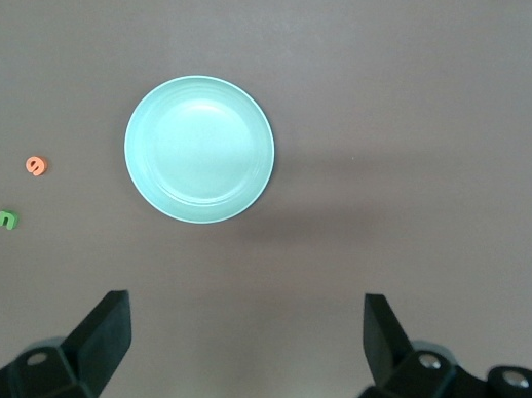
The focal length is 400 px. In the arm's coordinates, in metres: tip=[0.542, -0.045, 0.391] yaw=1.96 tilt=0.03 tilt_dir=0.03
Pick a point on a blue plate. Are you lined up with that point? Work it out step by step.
Blue plate: at (199, 141)
Where the gripper would land: (268, 162)
Error right in the image ≈ -0.095 m
Error up in the image ≈ 0.028 m
Image right, in the arm's axes = (cos(yaw), sin(yaw)) = (cos(1.96), sin(1.96)) = (-0.379, 0.925)
Image up, in the arm's axes = (-sin(yaw), cos(yaw)) = (-0.925, -0.379)
Move = error right * image right + error up * image up = -0.095 * (-0.379, 0.925) + 0.028 * (-0.925, -0.379) = (0.010, -0.098) m
New position = tip + move = (0.542, -0.045) + (0.010, -0.098) = (0.552, -0.143) m
Distance to move = sqrt(0.010^2 + (-0.098)^2) = 0.099 m
Lined up (within 0.02 m)? 0.099 >= 0.02, so no
